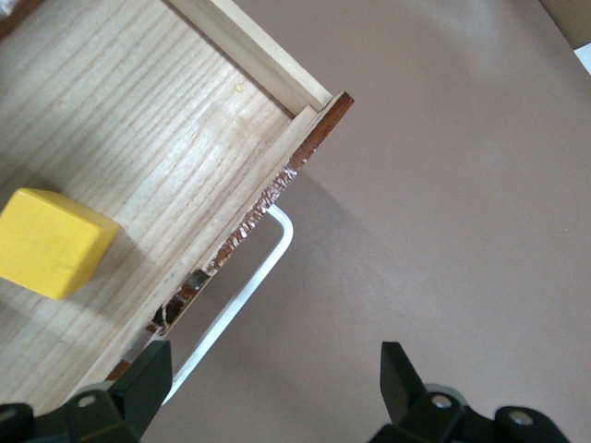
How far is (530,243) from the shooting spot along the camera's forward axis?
1.544ft

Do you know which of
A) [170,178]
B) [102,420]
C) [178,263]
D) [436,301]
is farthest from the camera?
[436,301]

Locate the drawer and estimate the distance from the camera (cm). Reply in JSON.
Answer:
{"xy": [138, 120], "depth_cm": 25.2}

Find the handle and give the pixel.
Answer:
(255, 282)

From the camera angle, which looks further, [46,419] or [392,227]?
[392,227]

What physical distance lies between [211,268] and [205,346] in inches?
2.89

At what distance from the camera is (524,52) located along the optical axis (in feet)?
1.522

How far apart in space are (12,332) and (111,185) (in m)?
0.119

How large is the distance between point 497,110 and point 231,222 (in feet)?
1.341

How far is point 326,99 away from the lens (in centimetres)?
23.9

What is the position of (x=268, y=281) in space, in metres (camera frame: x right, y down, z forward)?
(-0.034, 0.062, 0.400)

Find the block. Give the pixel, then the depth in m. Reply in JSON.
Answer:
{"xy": [51, 242], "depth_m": 0.201}

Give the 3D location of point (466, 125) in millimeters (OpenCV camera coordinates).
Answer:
(212, -127, 449)

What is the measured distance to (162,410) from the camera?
37.7 cm

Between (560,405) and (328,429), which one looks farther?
(560,405)

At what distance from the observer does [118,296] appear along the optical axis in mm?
253

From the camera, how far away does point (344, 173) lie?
418mm

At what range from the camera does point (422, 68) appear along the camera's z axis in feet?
1.428

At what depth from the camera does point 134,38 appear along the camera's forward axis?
0.249m

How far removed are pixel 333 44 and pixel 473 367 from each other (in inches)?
17.08
